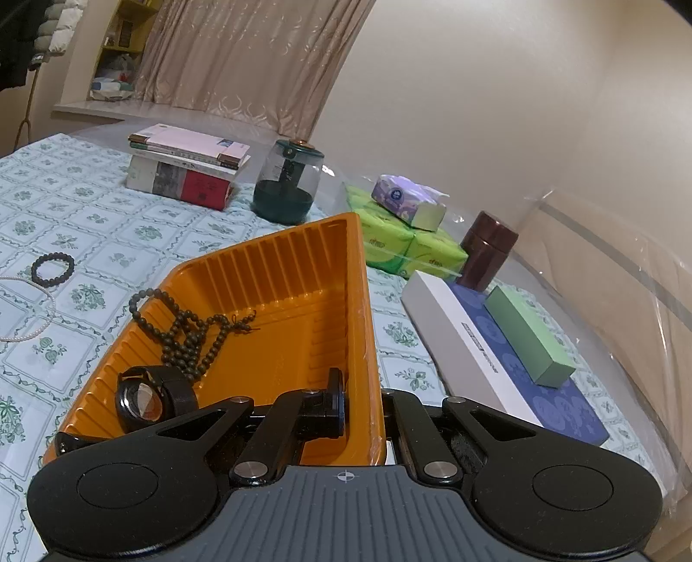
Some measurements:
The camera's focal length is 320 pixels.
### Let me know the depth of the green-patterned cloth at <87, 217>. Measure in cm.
~36.4 centimeters.

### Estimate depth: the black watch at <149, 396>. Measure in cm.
~18.6 centimeters.

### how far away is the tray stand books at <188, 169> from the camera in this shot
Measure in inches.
~20.0 inches.

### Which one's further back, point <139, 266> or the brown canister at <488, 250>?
The brown canister at <488, 250>.

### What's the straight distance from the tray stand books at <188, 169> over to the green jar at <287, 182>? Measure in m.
~0.193 meters.

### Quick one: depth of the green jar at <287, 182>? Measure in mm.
~585 millimeters.

